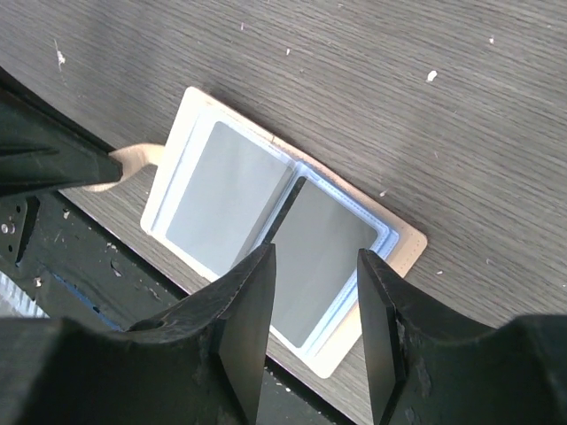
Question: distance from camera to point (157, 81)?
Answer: Depth: 26.2 centimeters.

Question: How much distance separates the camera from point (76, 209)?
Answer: 32.5 centimeters.

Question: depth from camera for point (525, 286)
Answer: The camera is 16.8 centimeters from point (525, 286).

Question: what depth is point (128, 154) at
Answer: I'd estimate 25.1 centimeters.

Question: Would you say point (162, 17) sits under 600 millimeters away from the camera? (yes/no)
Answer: Yes

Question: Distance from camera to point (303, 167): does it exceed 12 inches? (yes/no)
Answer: No

